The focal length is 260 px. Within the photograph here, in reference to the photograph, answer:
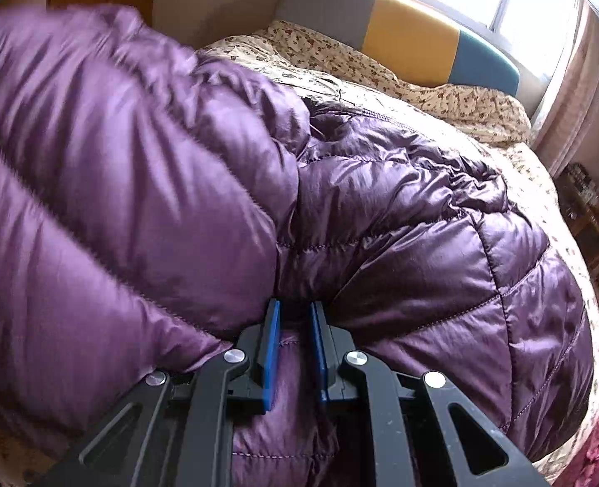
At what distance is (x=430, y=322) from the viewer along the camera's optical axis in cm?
9.8

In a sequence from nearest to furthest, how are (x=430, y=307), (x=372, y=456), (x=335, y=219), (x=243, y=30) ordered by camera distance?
(x=372, y=456)
(x=430, y=307)
(x=335, y=219)
(x=243, y=30)

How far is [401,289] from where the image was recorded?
10.5cm

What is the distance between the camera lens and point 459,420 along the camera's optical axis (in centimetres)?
4.7

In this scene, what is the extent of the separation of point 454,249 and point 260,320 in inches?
3.87

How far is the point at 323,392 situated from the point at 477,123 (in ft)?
3.902

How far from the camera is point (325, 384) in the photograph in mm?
65

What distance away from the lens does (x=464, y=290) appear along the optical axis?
0.325ft

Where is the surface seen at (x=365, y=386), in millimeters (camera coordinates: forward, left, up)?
(61, -18, -39)

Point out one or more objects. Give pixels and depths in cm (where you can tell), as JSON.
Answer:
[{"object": "floral cover", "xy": [439, 90], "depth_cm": 76.0}, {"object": "pink-red cloth", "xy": [597, 440]}]

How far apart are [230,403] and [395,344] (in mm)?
71

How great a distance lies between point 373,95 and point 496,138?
2.622ft

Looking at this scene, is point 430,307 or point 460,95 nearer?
point 430,307

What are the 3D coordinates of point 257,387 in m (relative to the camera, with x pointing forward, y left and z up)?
(0.063, 0.012, -0.041)

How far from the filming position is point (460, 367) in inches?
3.29

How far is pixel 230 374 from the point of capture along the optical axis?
65 mm

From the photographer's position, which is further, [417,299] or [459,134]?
[459,134]

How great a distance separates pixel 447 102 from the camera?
79.4cm
